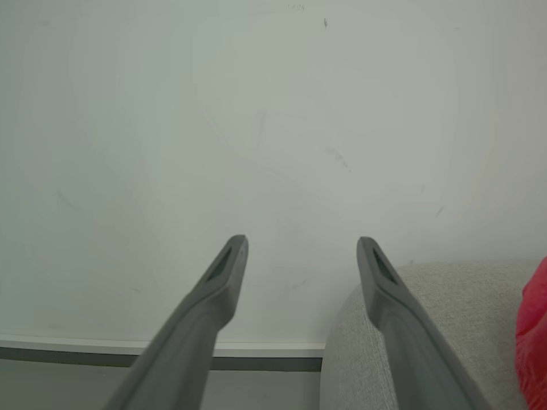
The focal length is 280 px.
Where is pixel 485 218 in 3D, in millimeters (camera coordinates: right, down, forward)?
(322, 19, 386)

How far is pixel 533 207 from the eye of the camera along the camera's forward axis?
0.370 m

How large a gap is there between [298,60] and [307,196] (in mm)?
175

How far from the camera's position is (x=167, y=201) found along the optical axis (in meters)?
0.432

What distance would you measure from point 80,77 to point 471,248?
60.8 cm

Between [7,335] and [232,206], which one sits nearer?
[232,206]

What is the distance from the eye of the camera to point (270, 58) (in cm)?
35.3

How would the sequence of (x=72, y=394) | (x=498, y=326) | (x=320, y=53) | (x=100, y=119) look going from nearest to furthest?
(x=498, y=326) < (x=320, y=53) < (x=100, y=119) < (x=72, y=394)

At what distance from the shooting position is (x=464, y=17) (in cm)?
30.9

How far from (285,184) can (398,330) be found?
0.346 m

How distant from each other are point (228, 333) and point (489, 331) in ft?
1.461

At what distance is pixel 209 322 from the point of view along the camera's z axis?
0.248 ft

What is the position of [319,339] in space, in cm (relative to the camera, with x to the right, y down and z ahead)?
(8.4, 25.8, 50.2)

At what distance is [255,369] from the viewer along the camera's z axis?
0.532 meters

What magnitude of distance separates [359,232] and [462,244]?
0.557 ft

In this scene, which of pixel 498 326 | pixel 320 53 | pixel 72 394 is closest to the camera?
pixel 498 326

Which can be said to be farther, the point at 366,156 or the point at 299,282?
the point at 299,282

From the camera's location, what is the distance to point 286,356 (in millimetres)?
505

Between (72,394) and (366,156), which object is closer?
(366,156)

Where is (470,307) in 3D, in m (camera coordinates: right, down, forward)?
(0.162, 0.084, 0.204)

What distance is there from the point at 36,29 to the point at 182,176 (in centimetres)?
24.4

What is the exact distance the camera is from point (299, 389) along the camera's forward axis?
48.9 centimetres

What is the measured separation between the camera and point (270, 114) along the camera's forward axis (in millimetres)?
374
